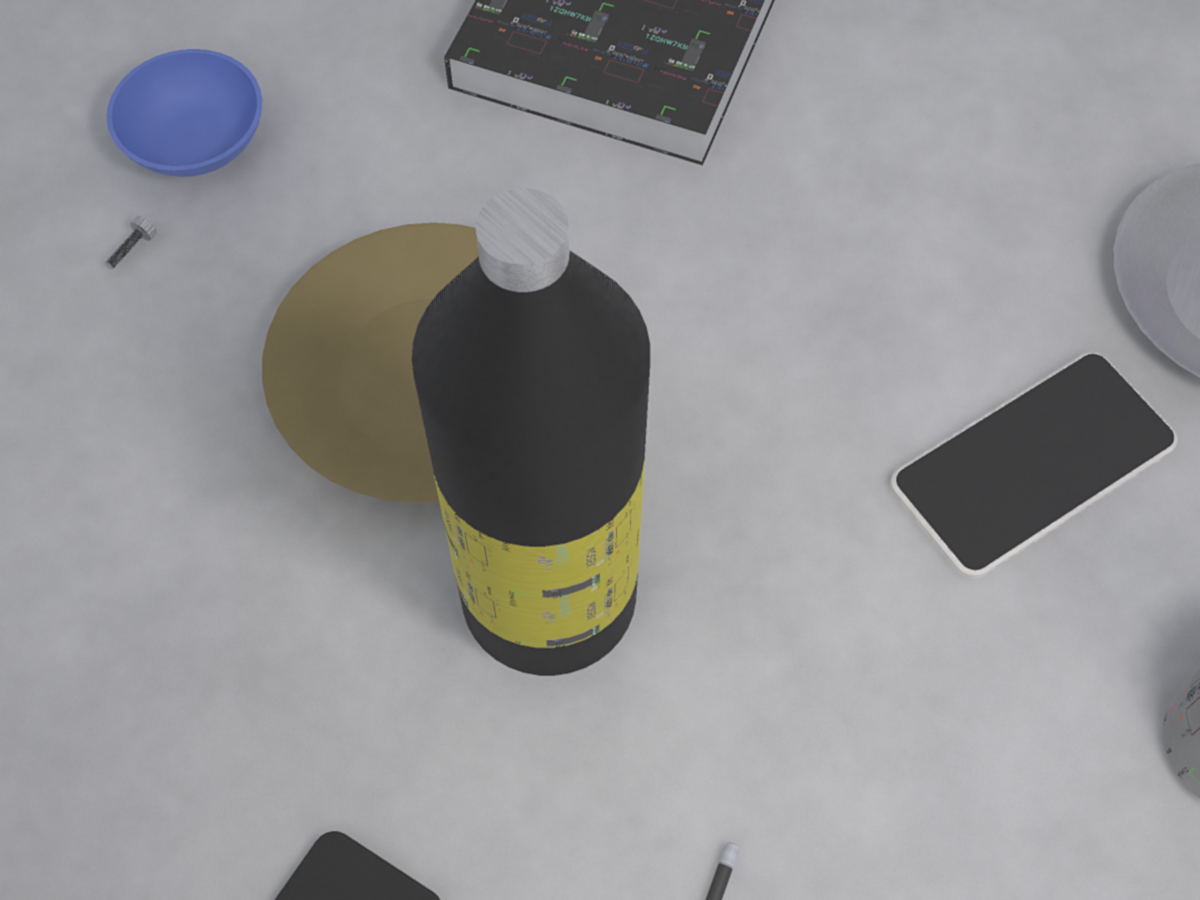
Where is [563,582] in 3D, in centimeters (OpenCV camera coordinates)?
(-1.5, 5.6, 65.0)

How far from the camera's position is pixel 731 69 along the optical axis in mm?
893

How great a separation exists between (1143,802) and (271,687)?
41.9 cm

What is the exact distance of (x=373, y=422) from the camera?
81.3 centimetres

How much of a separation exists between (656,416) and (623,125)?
187 mm

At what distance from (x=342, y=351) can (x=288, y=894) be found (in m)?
0.29

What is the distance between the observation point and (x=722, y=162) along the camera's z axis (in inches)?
35.34

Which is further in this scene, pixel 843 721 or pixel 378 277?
pixel 378 277

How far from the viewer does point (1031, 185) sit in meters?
0.89

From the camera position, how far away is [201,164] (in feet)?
2.82

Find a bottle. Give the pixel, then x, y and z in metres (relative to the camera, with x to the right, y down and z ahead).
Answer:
[537,438], at (-0.022, -0.004, 0.542)

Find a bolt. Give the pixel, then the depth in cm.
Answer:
(138, 233), 86.2 cm

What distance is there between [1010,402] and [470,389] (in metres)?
0.38

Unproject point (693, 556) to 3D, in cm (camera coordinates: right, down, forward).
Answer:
(4.7, 5.4, 78.2)

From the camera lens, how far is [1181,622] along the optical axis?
76.6 cm

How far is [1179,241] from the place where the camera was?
86.6cm

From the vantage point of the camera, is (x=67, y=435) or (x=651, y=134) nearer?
(x=67, y=435)

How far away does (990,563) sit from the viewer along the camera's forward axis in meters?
0.77

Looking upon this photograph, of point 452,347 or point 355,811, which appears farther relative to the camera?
point 355,811
